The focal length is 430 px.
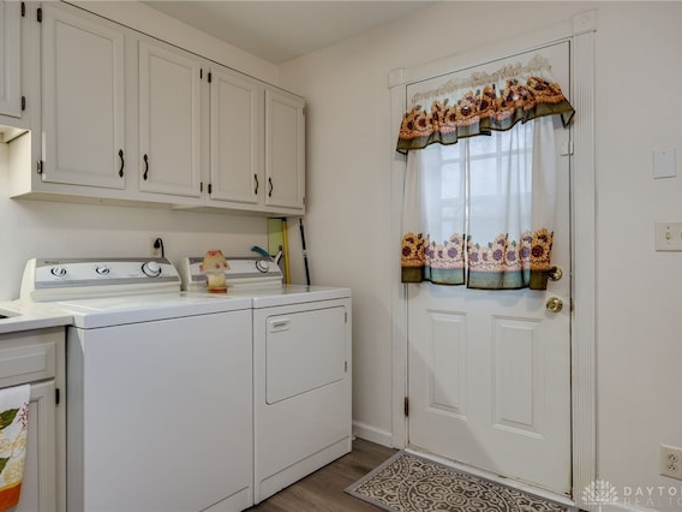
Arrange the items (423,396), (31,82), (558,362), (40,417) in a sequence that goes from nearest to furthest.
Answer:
(40,417), (31,82), (558,362), (423,396)

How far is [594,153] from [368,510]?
6.12 feet

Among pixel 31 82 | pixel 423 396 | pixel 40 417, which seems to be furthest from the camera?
pixel 423 396

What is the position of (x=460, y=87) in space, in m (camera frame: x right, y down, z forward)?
(0.62, -0.88, 2.26)

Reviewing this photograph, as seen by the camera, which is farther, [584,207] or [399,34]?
[399,34]

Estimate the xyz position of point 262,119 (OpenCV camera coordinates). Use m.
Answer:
(-0.48, -0.83, 2.62)

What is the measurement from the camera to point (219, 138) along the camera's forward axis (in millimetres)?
2391

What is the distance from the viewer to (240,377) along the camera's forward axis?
6.24ft

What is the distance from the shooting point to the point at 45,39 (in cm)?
173

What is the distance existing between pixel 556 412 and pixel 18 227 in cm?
263

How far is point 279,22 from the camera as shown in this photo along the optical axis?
2.56 m

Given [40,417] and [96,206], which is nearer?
[40,417]

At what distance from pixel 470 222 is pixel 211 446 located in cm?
160

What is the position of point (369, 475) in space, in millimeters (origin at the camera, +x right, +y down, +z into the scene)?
(144, 1130, 2219)

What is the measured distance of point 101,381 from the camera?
1.45 m

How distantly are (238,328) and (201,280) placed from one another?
0.61 metres

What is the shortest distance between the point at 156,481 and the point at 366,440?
54.2 inches

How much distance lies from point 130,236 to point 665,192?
8.31 ft

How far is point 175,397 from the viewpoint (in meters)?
1.67

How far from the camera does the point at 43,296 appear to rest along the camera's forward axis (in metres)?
1.82

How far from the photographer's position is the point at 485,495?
203 centimetres

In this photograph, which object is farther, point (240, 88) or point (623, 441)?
point (240, 88)

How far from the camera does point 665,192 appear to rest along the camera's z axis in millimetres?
1760
